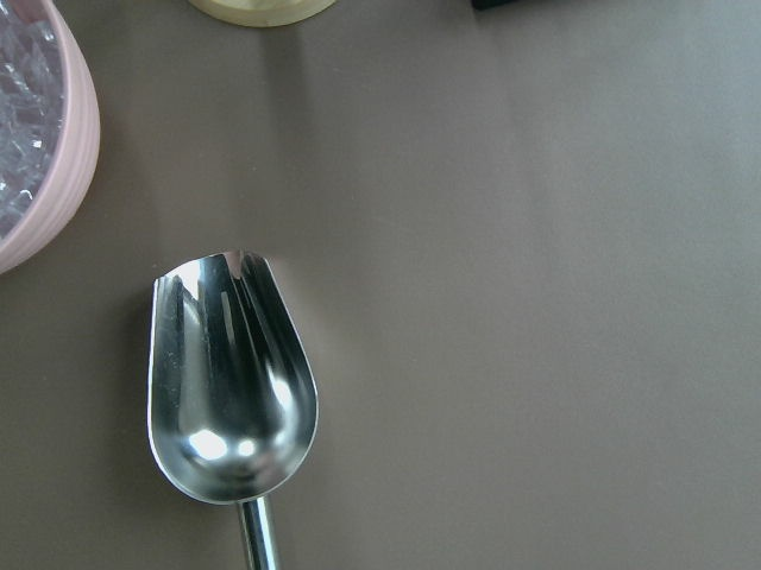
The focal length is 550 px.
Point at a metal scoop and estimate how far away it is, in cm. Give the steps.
Location: (231, 382)
Edges: (149, 410), (316, 410)
Apparent size = 316 - 149 = 167 px
Physical size ≈ 9.7 cm
Distance = focal length · physical size / apparent size = 550 · 9.7 / 167 = 31.9 cm
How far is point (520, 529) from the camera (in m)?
0.35
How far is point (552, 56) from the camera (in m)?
0.36
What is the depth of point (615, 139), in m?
0.36
